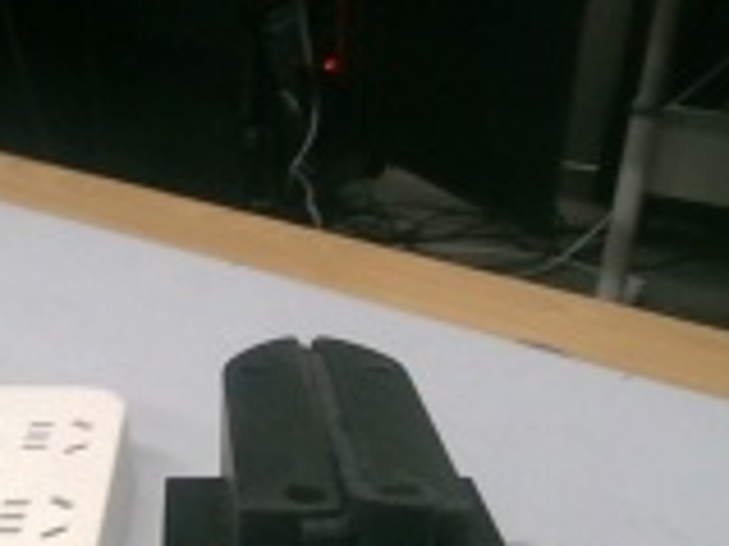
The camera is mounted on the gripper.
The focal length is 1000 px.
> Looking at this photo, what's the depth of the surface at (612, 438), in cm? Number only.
40.9
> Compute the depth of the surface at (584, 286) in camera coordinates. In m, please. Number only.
2.064
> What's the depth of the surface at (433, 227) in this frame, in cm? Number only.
229.1
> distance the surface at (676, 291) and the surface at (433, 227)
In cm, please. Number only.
52.6
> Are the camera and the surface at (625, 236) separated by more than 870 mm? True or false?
true
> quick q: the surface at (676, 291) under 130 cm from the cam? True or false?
false
